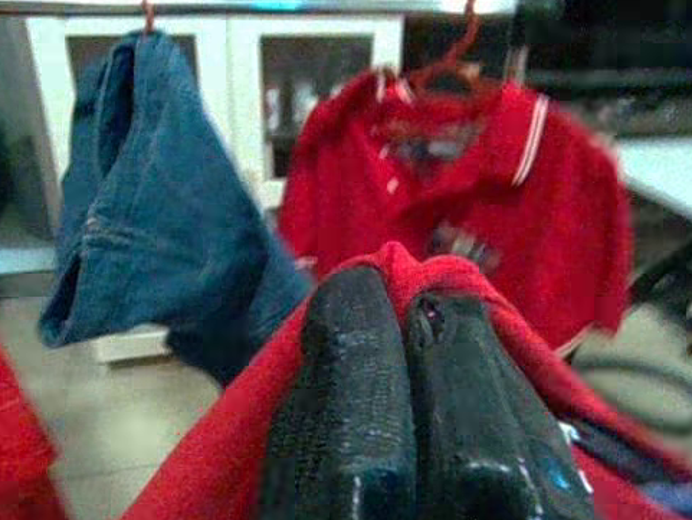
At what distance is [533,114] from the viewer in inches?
22.76

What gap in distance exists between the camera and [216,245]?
0.526m

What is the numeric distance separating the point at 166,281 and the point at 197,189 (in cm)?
9.0

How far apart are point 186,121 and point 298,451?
46.8 cm

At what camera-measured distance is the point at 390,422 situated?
6.1 centimetres

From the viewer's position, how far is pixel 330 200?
0.703 m

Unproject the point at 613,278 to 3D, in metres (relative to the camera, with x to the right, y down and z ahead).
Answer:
(0.274, 0.019, 0.596)

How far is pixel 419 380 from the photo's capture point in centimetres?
7.1

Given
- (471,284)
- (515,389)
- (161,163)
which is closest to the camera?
(515,389)

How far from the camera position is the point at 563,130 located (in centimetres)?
57.5

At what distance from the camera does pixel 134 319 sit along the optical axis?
1.748ft

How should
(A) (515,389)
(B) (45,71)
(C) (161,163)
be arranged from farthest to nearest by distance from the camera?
1. (B) (45,71)
2. (C) (161,163)
3. (A) (515,389)

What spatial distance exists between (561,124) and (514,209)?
9.9cm

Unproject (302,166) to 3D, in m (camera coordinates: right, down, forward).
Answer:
(-0.052, -0.113, 0.709)

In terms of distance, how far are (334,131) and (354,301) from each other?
63.6cm

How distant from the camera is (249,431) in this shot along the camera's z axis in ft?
0.313

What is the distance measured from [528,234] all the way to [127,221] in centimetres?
40.0

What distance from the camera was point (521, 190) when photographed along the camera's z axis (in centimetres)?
61.1

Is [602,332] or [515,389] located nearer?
[515,389]

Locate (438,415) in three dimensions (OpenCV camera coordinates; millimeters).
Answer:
(10, 17, 65)

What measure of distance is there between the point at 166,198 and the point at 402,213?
0.863ft

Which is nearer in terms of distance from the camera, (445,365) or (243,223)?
(445,365)
